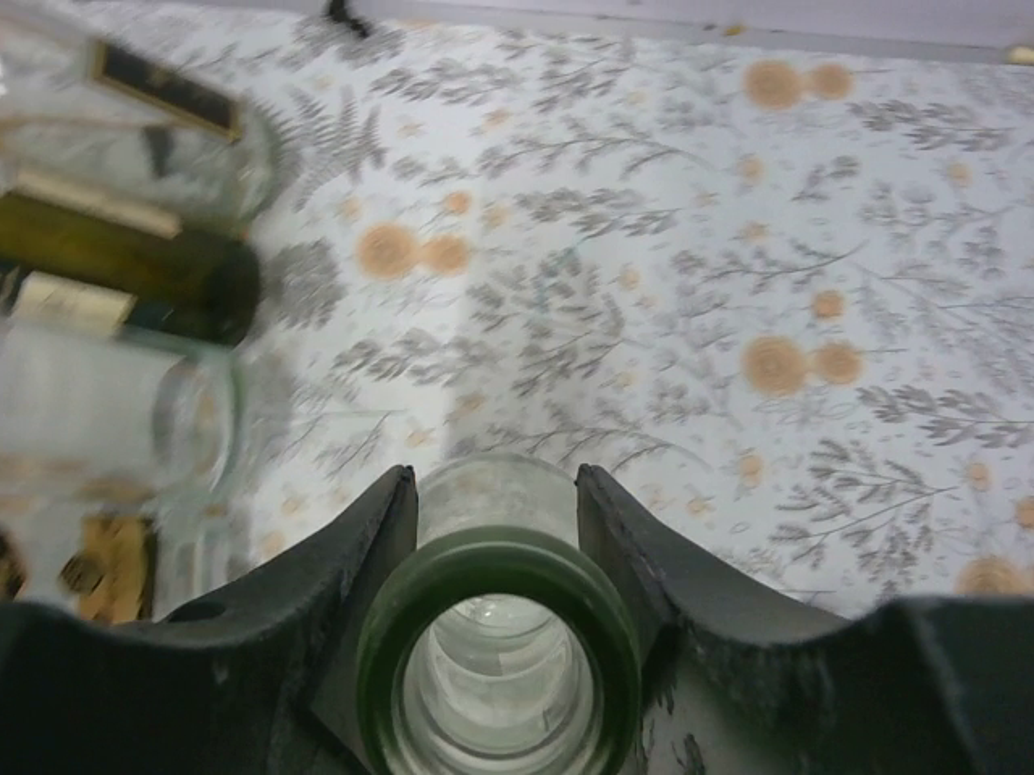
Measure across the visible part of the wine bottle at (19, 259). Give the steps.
Actual span ≈ 7.3 cm
Endpoints: (6, 311), (43, 172)
Span in the image = √((43 - 6)² + (311 - 172)²) = 144 px
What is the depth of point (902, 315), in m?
0.45
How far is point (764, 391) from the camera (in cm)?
44.0
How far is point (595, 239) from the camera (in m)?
0.47
